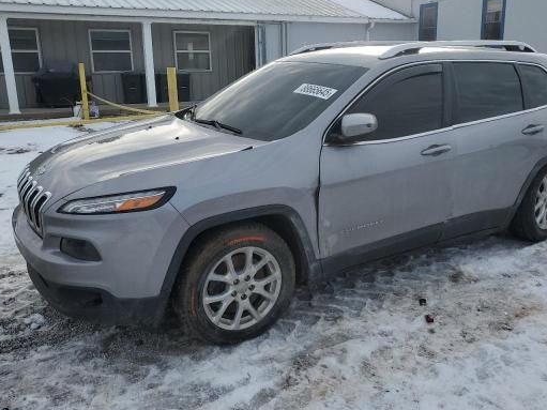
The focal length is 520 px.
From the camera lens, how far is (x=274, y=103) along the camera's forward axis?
3599 millimetres

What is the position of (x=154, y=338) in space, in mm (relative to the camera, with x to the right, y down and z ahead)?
(-735, 829, 3248)

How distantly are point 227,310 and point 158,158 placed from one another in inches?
38.7

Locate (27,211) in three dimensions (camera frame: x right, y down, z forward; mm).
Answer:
(-1502, 38, 3213)

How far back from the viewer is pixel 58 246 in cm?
282

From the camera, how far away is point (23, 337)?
327cm

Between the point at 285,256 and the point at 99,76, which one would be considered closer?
the point at 285,256

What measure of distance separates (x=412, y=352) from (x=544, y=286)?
148 cm

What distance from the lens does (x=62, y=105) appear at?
15084 millimetres

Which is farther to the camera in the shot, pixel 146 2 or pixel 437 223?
pixel 146 2

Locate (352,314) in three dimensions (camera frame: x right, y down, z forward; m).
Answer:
(0.54, 0.74, 3.49)

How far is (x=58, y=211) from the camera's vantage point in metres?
2.77

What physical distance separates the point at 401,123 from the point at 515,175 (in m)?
1.27

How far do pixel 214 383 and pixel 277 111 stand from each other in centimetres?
176

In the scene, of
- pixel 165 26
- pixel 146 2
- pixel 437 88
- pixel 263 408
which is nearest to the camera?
pixel 263 408

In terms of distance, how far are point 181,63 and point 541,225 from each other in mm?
15014

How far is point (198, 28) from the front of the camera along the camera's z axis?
1762cm

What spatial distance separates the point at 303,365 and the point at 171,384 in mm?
727

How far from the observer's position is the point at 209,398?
2.69 metres

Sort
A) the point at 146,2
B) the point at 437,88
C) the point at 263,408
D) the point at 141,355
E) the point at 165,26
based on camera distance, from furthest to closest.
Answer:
the point at 165,26 > the point at 146,2 > the point at 437,88 > the point at 141,355 > the point at 263,408

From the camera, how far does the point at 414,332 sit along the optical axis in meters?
3.25

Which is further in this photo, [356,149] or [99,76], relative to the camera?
[99,76]

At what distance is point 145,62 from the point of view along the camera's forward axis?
51.6 feet
